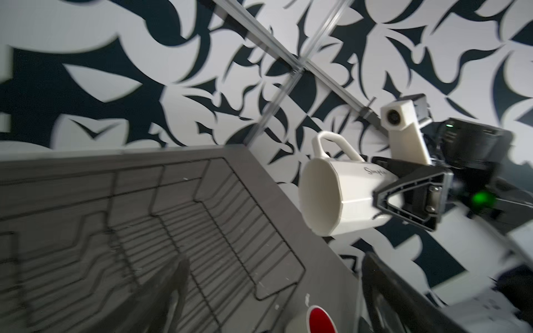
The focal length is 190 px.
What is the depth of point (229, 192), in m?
0.61
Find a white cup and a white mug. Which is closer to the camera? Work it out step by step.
White cup: pixel (313, 320), depth: about 41.2 cm
White mug: pixel (337, 186), depth: about 18.5 cm
Compare the depths: 18.5 < 41.2
Closer to the camera: white mug
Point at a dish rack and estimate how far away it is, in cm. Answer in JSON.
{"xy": [93, 229], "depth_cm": 32.3}
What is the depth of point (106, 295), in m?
0.28
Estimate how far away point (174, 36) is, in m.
0.41
